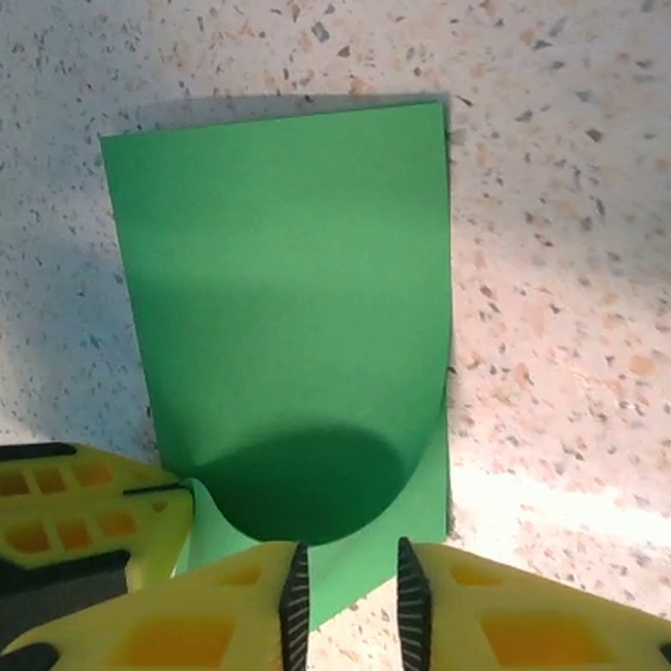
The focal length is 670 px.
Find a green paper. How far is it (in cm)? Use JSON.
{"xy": [285, 255], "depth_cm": 16.6}
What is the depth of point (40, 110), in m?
0.204
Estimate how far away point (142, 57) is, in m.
0.178
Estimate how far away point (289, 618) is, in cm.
7.4
